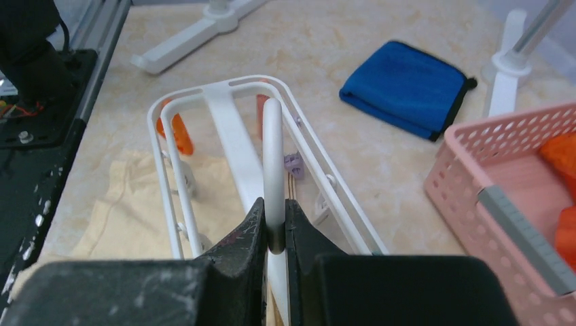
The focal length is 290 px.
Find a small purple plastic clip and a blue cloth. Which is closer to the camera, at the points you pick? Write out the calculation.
Small purple plastic clip: pixel (293, 159), depth ≈ 32.8 cm
Blue cloth: pixel (405, 87), depth ≈ 40.2 cm
Comparison: 32.8 < 40.2
Answer: small purple plastic clip
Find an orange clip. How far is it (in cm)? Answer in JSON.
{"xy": [185, 144], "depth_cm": 32.5}
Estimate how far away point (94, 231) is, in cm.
28.6
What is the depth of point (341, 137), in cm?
36.9
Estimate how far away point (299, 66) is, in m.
0.458
